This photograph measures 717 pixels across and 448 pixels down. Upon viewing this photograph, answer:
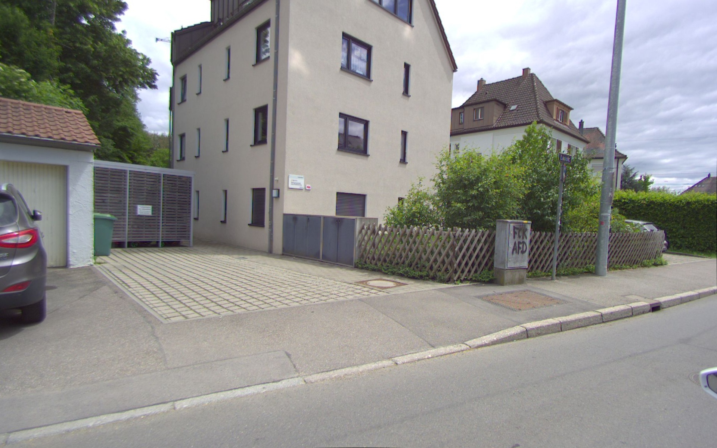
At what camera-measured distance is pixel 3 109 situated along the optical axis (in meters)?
7.75

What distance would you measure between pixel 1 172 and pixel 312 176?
302 inches

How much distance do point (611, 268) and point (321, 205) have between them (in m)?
9.14

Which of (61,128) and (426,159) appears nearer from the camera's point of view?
(61,128)

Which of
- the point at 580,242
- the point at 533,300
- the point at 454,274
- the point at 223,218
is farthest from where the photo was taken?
the point at 223,218

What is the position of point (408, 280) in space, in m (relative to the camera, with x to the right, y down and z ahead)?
(0.97, 1.06, 7.49)

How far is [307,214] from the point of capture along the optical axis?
10.8 meters

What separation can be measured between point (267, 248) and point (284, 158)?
9.49 ft

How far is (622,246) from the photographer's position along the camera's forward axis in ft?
36.4

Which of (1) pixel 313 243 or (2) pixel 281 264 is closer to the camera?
(2) pixel 281 264

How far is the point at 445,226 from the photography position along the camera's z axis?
28.2ft

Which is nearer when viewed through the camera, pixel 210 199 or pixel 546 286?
pixel 546 286

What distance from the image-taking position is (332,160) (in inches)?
519

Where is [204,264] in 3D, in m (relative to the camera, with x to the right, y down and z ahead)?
(-3.80, 0.87, 8.93)

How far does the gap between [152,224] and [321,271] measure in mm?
6914

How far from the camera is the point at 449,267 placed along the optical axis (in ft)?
24.9

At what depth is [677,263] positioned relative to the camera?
1230 centimetres

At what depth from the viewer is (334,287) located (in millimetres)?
6761

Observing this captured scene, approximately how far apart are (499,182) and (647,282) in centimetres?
437

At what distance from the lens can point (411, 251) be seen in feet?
27.3

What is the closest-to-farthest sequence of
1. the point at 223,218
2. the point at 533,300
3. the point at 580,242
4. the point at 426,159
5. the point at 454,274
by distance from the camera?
the point at 533,300 < the point at 454,274 < the point at 580,242 < the point at 223,218 < the point at 426,159

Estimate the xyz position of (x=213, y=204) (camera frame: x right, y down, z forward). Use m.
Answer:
(-6.29, -0.90, 15.63)

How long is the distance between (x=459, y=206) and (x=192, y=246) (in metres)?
9.04
